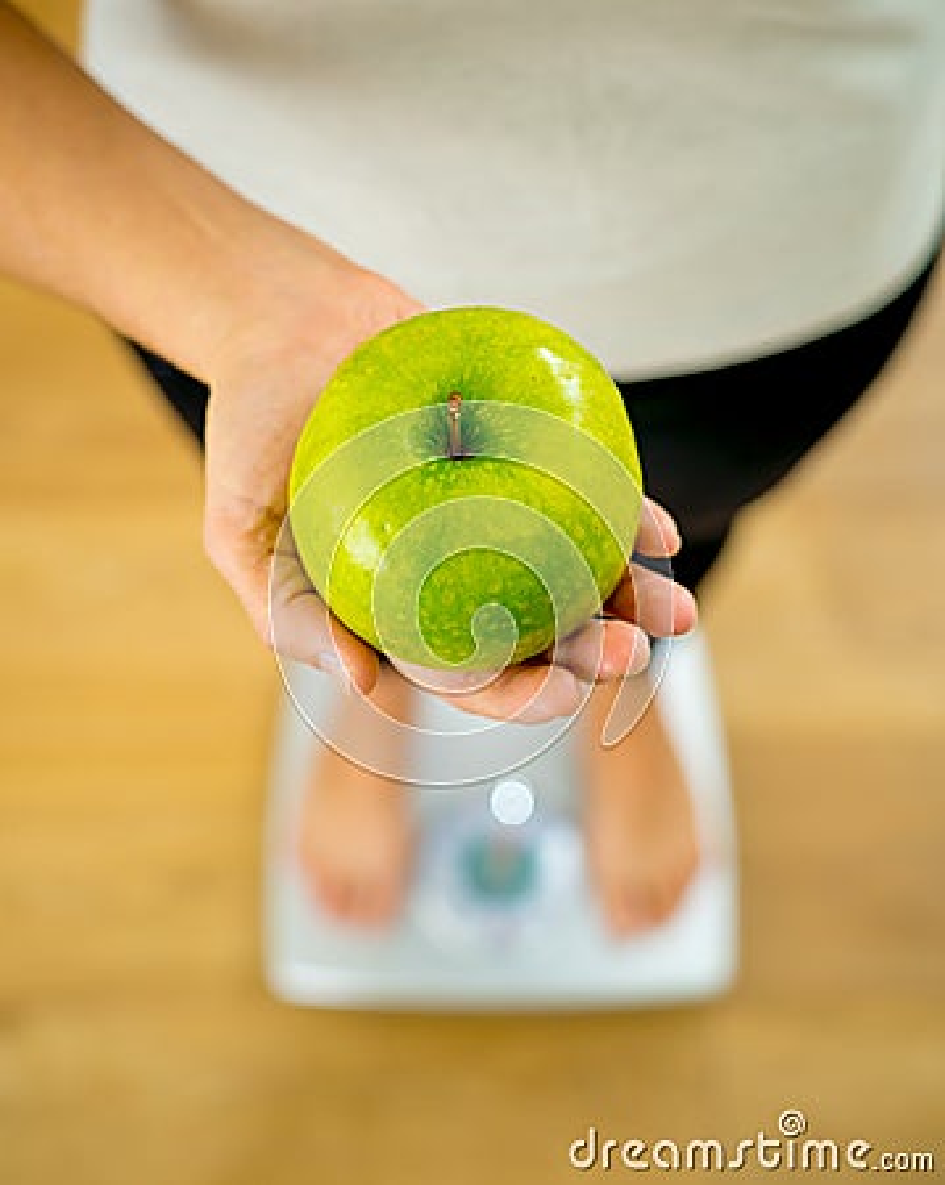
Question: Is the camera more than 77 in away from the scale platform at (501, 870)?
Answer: nope

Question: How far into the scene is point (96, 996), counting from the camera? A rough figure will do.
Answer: around 138 cm

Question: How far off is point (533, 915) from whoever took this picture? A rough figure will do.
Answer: around 138 cm

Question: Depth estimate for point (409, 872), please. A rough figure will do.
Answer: around 139 cm

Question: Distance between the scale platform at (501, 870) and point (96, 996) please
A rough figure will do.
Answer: around 26 cm

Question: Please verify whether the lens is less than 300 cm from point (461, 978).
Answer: yep

